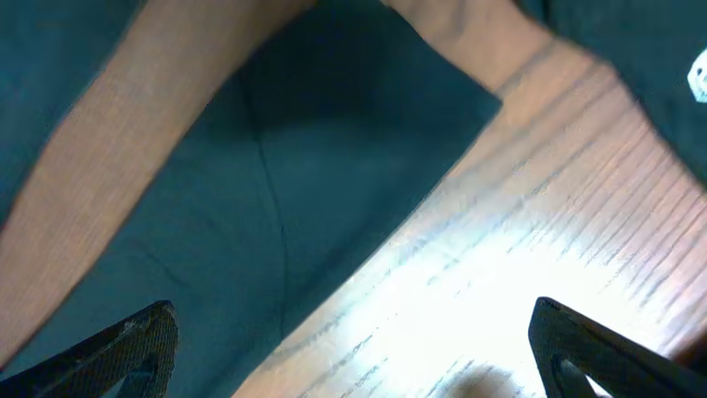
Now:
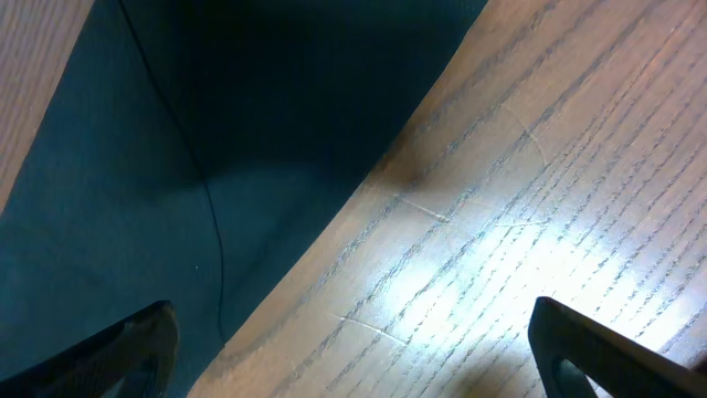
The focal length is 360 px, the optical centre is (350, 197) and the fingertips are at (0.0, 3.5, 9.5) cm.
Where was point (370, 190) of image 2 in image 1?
[405, 234]
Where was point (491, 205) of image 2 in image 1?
[492, 251]
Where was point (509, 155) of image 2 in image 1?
[507, 218]
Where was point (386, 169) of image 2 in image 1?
[418, 218]
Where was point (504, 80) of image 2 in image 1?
[506, 165]
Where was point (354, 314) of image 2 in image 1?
[383, 326]
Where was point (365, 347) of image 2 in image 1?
[388, 354]
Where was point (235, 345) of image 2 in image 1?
[287, 343]
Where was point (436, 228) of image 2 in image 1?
[451, 265]
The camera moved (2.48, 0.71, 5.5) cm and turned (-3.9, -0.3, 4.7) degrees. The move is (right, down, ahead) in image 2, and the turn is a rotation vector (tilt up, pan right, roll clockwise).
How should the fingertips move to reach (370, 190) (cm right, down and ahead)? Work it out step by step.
In image 1: (405, 234)
Lens distortion: small
Without the rotation = (405, 234) rotated by (3.9, 0.3, -4.7) degrees = (409, 205)
Disparity in x = 409 - 370 = 39 px
Pixels from centre = 409 - 350 = 59 px
Depth = (focal length * move right - pixels from centre * move ahead) / disparity = (360 * 2.48 - 59 * 5.5) / 39 = (892.8 - 324.5) / 39 = 568.3 / 39 = 14.6 cm
Right of the camera = (x - centre x) * depth / focal length = (370 - 350) * 14.6 / 360 = 0.8 cm
Down from the camera = (y - centre y) * depth / focal length = (190 - 197) * 14.6 / 360 = -0.3 cm
From the fingertips = (right, down, depth) - fingertips = (0.8, -0.3, 14.6) - (0.0, 3.5, 9.5) = (0.8, -3.8, 5.1) cm
If I closed now, would that point be between the fingertips? no
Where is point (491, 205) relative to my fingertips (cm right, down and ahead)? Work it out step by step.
In image 1: (492, 251)
Lens distortion: small
Without the rotation = (492, 251) rotated by (3.9, 0.3, -4.7) degrees = (496, 214)
Disparity in y = 214 - 205 = 9 px, too small to triangulate
Depth by eye ≈ 14.6 cm
Right of the camera = (x - centre x) * depth / focal length = (491 - 350) * 14.6 / 360 = 5.7 cm
Down from the camera = (y - centre y) * depth / focal length = (205 - 197) * 14.6 / 360 = 0.3 cm
From the fingertips = (right, down, depth) - fingertips = (5.7, 0.3, 14.6) - (0.0, 3.5, 9.5) = (5.7, -3.2, 5.1) cm
If I closed now, would that point be between the fingertips? no
